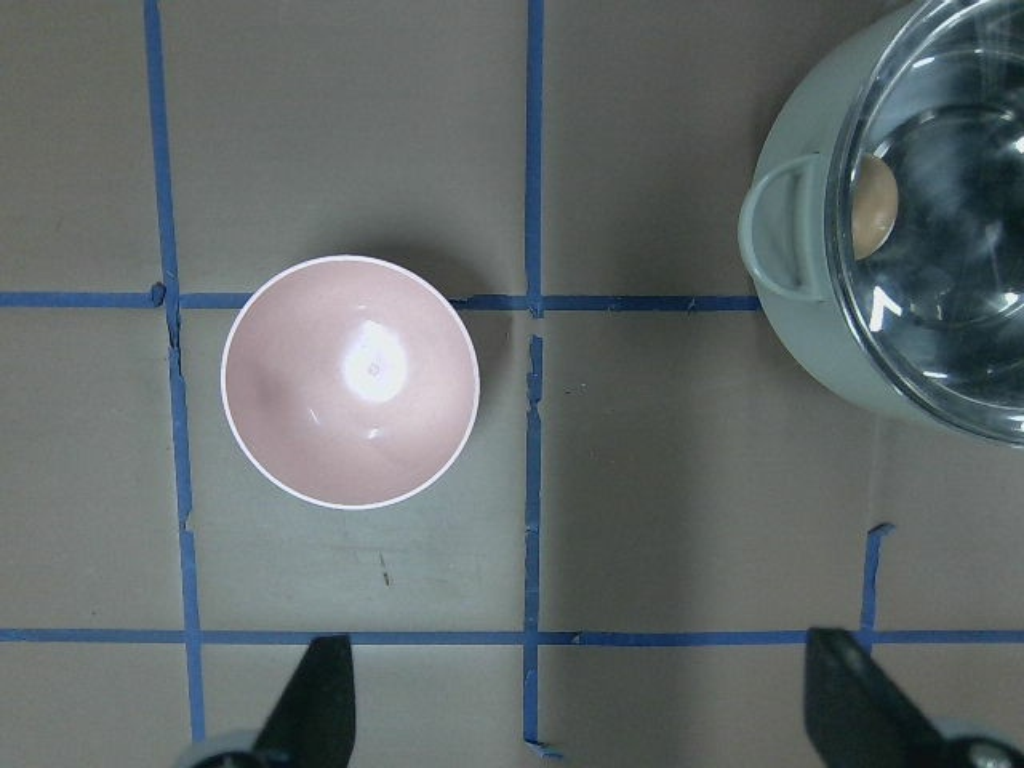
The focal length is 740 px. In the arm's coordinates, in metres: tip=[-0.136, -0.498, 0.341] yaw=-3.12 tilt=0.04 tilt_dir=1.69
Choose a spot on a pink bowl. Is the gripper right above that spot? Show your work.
Pink bowl: pixel (349, 375)
Spot straight below the gripper: (532, 396)
Gap right in the image ~ -0.122 m
Gap up in the image ~ 0.017 m
Image right, in the arm's axes = (cos(yaw), sin(yaw)) = (cos(-3.12), sin(-3.12)) = (-1.000, -0.022)
Image up, in the arm's axes = (-sin(yaw), cos(yaw)) = (0.022, -1.000)
Move = gap right * image right + gap up * image up = -0.122 * (-1.000, -0.022) + 0.017 * (0.022, -1.000) = (0.122, -0.014) m
Target = tip + move = (-0.136, -0.498) + (0.122, -0.014) = (-0.014, -0.512) m
Distance to move = sqrt(0.122**2 + (-0.014)**2) = 0.123 m
Lined up (within 0.02 m)? 0.123 >= 0.02, so no
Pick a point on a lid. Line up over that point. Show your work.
Lid: pixel (925, 176)
Spot straight below the gripper: (532, 396)
Gap right in the image ~ 0.236 m
Gap up in the image ~ 0.138 m
Image right, in the arm's axes = (cos(yaw), sin(yaw)) = (cos(-3.12), sin(-3.12)) = (-1.000, -0.022)
Image up, in the arm's axes = (-sin(yaw), cos(yaw)) = (0.022, -1.000)
Move = gap right * image right + gap up * image up = 0.236 * (-1.000, -0.022) + 0.138 * (0.022, -1.000) = (-0.233, -0.143) m
Target = tip + move = (-0.136, -0.498) + (-0.233, -0.143) = (-0.369, -0.641) m
Distance to move = sqrt((-0.233)**2 + (-0.143)**2) = 0.273 m
Lined up already (within 0.02 m)? 0.273 >= 0.02, so no
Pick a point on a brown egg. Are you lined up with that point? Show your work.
Brown egg: pixel (876, 196)
Spot straight below the gripper: (532, 396)
Gap right in the image ~ 0.188 m
Gap up in the image ~ 0.123 m
Image right, in the arm's axes = (cos(yaw), sin(yaw)) = (cos(-3.12), sin(-3.12)) = (-1.000, -0.022)
Image up, in the arm's axes = (-sin(yaw), cos(yaw)) = (0.022, -1.000)
Move = gap right * image right + gap up * image up = 0.188 * (-1.000, -0.022) + 0.123 * (0.022, -1.000) = (-0.185, -0.127) m
Target = tip + move = (-0.136, -0.498) + (-0.185, -0.127) = (-0.321, -0.625) m
Distance to move = sqrt((-0.185)**2 + (-0.127)**2) = 0.224 m
Lined up (within 0.02 m)? 0.224 >= 0.02, so no
